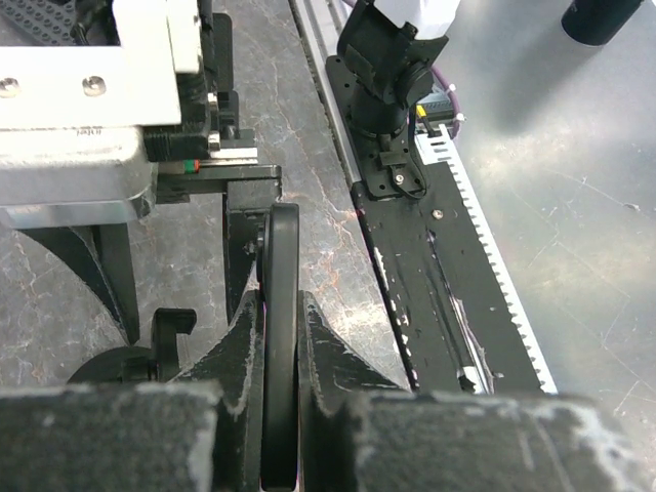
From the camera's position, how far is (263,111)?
1.665ft

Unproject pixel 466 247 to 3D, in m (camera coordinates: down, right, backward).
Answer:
(0.002, 0.142, -0.468)

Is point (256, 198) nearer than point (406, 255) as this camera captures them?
Yes

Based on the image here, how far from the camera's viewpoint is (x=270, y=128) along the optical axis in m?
0.499

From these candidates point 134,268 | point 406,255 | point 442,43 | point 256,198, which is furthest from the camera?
point 406,255

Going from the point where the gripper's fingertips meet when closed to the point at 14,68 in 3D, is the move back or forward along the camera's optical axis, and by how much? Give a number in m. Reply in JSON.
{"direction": "back", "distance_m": 0.045}

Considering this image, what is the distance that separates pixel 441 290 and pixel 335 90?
25.9 centimetres

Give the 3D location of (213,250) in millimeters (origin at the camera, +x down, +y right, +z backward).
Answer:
(5, -114, -433)

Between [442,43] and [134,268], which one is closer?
[442,43]

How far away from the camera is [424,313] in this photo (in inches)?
17.21

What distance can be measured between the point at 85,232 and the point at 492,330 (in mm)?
376

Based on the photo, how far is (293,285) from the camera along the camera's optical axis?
0.104m

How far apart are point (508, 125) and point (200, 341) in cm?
42.9

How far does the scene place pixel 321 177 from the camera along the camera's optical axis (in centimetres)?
48.2

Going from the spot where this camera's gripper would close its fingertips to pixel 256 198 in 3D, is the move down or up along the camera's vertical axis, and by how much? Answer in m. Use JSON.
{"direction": "up", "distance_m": 0.038}

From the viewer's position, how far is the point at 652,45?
63.0cm

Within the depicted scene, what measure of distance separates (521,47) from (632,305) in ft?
1.146

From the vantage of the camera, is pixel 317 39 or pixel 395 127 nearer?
pixel 395 127

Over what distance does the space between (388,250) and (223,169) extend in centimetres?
30.8

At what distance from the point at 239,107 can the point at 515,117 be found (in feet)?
1.079

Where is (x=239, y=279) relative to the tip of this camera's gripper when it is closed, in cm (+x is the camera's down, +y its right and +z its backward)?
(-0.3, -3.0, -6.8)

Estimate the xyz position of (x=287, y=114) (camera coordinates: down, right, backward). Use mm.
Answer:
(-152, -48, -510)

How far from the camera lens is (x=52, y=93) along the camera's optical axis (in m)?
0.104

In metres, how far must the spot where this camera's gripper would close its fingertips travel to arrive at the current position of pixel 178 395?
0.114

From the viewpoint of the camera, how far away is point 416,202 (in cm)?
48.3

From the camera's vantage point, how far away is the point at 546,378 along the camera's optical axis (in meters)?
0.426

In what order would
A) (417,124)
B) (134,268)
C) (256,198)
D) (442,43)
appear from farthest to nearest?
(417,124)
(134,268)
(442,43)
(256,198)
